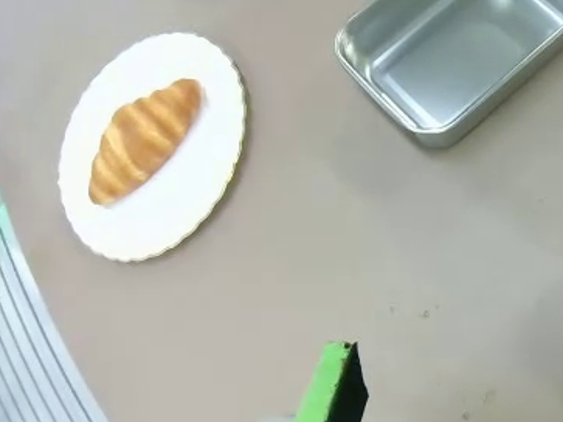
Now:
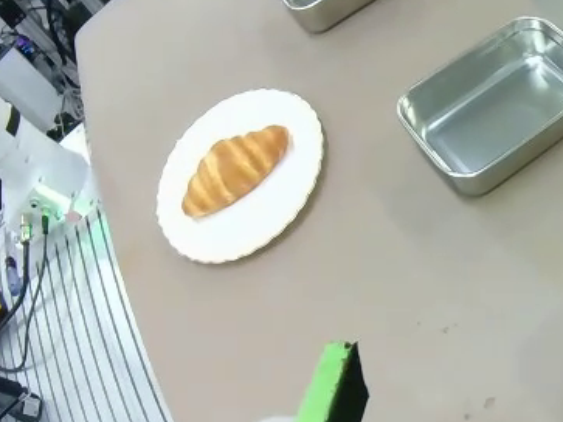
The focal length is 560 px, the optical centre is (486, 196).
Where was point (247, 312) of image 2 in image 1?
[184, 315]
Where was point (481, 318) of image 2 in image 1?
[466, 299]
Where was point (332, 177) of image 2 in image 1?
[261, 135]
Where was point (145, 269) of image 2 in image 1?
[59, 272]
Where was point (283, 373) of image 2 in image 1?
[239, 385]
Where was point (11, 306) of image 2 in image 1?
out of view
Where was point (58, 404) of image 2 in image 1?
[1, 421]
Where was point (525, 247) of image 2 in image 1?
[508, 207]
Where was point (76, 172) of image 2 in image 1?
out of view
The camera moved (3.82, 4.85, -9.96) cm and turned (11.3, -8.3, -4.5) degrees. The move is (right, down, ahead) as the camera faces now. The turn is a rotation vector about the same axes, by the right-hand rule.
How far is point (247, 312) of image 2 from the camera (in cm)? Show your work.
Match in image 1: (184, 315)
Lens distortion: too large to triangulate
Estimated depth: about 52.5 cm
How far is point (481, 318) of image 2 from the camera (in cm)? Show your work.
Match in image 1: (466, 299)
Lens distortion: small
Corrected for the turn = (466, 299) rotated by (-11.3, 8.3, 4.5) degrees = (536, 421)
Disparity in y = 421 - 318 = 103 px
Pixels from centre = 421 - 196 = 225 px
Depth = (focal length * move down - pixels from centre * move ahead) / disparity = (560 * 4.85 - 225 * (-9.96)) / 103 = (2716 - (-2241)) / 103 = 4957 / 103 = 48.1 cm
